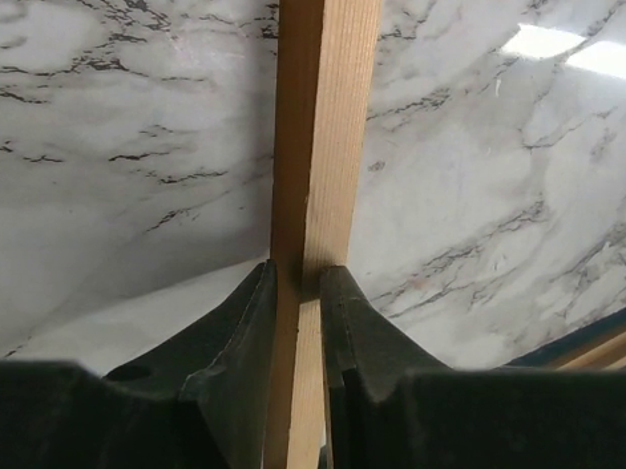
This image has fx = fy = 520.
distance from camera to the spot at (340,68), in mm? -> Around 117 millimeters.
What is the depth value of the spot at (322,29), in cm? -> Around 11.0 centimeters.
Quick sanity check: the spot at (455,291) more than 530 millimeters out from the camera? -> No.
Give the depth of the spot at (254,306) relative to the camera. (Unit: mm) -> Around 108 millimeters.
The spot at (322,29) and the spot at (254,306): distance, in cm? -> Around 6.0 centimeters.
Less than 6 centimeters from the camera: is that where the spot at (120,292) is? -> No.
